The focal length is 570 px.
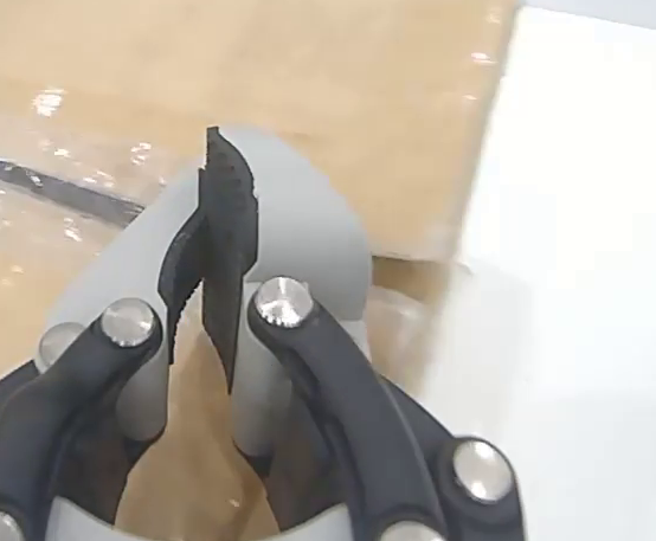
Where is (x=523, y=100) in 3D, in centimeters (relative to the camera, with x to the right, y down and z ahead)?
(12.3, -10.8, 37.6)

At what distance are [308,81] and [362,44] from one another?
23 mm

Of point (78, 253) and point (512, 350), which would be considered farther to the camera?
point (512, 350)

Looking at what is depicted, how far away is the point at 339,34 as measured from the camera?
18.3 cm

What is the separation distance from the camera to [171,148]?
0.164 m

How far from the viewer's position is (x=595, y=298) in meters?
0.315

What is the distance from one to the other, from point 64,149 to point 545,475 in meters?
0.244

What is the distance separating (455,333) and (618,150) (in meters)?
0.154

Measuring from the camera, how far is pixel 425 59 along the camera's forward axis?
6.89 inches

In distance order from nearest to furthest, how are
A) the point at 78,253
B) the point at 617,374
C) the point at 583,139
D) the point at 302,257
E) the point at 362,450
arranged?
1. the point at 362,450
2. the point at 302,257
3. the point at 78,253
4. the point at 617,374
5. the point at 583,139

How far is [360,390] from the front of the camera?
80 millimetres

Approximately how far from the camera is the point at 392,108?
0.167 m

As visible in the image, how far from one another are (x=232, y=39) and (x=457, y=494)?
16.0 centimetres

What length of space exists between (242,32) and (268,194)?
0.114 meters

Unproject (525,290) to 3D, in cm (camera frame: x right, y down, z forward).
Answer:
(9.8, 1.0, 31.9)

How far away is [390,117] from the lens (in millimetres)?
165

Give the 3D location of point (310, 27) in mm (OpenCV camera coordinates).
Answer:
(-6, -81, 186)

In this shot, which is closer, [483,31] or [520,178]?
[483,31]

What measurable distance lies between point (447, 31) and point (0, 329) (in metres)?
0.160

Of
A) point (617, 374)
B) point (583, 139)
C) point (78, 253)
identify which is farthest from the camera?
point (583, 139)

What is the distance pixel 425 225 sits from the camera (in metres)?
0.151

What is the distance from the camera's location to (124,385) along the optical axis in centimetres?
8.0

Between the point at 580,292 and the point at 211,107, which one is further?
the point at 580,292
